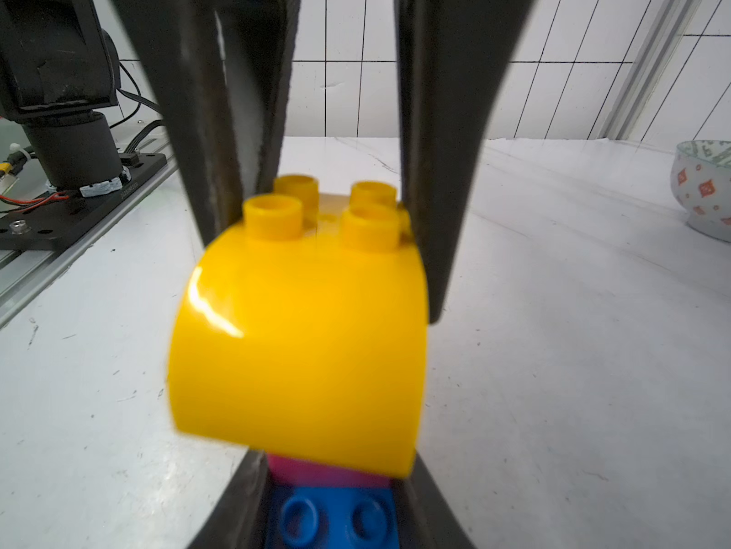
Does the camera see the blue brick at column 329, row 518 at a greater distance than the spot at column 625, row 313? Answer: Nope.
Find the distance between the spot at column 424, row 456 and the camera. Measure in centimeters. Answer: Approximately 12.7 cm.
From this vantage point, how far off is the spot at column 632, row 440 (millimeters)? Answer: Approximately 145 mm.
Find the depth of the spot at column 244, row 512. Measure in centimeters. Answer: Approximately 6.2 cm.
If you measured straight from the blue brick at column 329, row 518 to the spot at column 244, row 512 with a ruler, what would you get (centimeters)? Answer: Approximately 1.9 cm.
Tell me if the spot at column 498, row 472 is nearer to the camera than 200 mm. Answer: Yep.
